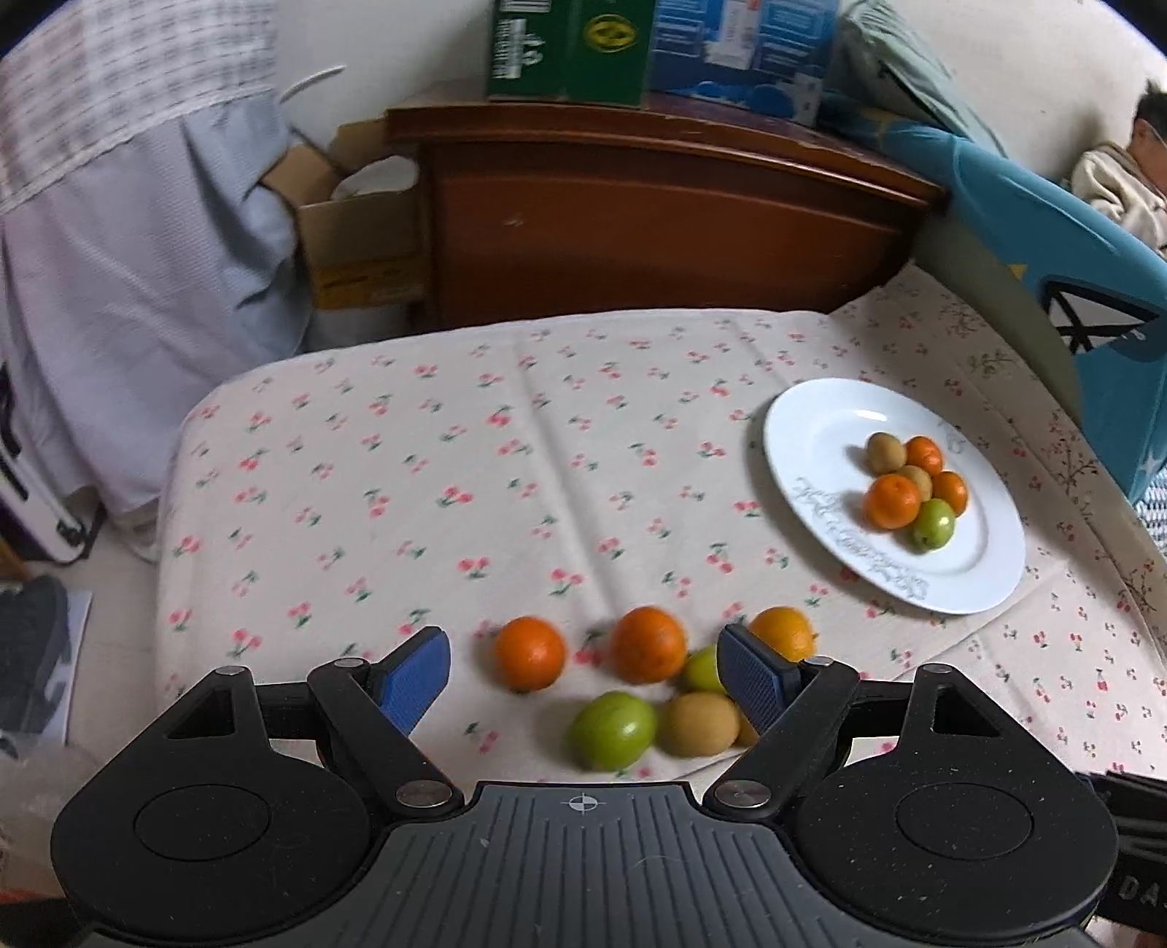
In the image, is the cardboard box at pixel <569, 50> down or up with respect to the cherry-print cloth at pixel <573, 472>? up
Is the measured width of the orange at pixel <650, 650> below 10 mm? No
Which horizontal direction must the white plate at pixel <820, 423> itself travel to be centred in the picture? left
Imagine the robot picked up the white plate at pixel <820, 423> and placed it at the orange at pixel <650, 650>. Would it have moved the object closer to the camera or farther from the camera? closer
